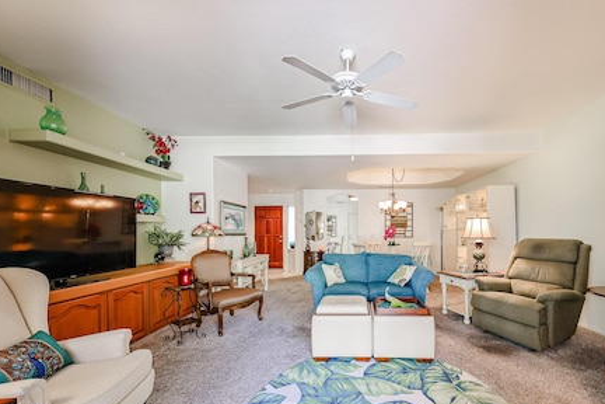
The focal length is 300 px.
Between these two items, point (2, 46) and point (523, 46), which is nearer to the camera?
point (523, 46)

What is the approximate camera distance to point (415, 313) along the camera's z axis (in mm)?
2406

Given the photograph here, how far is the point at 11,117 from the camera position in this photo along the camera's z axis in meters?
2.98

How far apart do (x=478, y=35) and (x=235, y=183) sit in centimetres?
415

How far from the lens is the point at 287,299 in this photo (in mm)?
4882

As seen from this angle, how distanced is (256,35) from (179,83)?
1.16 meters

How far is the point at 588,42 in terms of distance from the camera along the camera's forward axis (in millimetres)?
2032

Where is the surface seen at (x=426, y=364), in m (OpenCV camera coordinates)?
(1.10, 1.42, 2.30)

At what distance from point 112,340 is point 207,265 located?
191 cm

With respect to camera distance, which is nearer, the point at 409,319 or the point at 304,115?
the point at 409,319

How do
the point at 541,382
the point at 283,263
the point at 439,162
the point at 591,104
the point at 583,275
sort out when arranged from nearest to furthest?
the point at 541,382 → the point at 583,275 → the point at 591,104 → the point at 439,162 → the point at 283,263

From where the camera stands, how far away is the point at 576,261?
259 cm

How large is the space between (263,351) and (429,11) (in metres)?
3.07

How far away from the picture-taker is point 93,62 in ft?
9.63

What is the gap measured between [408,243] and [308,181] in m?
2.85

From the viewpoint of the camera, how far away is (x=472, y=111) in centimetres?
331

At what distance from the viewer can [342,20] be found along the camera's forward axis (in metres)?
2.10

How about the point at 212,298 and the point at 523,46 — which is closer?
the point at 523,46

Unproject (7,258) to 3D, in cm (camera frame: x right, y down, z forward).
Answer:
(-202, 43, 244)

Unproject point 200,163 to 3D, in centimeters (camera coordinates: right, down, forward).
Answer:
(-138, -51, 469)

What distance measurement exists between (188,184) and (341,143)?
2.30m

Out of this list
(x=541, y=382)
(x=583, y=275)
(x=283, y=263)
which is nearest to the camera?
(x=541, y=382)

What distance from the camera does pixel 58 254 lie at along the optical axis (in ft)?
9.23
